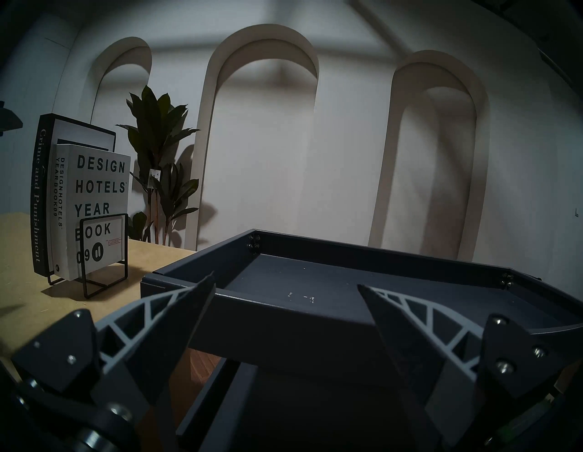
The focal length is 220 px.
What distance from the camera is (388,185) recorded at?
1607 mm

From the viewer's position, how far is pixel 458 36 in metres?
1.242

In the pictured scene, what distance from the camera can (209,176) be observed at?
5.636 feet

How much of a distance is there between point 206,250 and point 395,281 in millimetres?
384

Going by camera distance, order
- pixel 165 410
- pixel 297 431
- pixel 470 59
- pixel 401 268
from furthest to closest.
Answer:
pixel 470 59
pixel 401 268
pixel 297 431
pixel 165 410

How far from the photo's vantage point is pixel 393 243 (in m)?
1.645

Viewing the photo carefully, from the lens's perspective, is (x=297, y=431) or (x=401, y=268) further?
(x=401, y=268)

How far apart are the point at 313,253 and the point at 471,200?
168.1 cm

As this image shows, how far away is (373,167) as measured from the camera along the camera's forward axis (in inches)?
55.96

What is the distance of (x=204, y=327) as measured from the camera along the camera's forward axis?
0.593 feet

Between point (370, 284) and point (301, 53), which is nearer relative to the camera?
point (370, 284)

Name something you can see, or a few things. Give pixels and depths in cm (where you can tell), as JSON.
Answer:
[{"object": "black wire rack", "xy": [104, 252]}, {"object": "white book", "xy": [94, 208], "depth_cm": 34.1}]

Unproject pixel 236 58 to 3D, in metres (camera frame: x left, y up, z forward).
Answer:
(0.415, 1.335, 1.594)

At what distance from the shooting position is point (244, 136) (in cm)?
165.9

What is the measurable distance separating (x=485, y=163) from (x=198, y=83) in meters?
2.125

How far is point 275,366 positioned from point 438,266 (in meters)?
0.461

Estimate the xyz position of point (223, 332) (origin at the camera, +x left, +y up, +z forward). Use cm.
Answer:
(5.4, -8.8, 17.9)

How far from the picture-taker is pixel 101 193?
352 millimetres
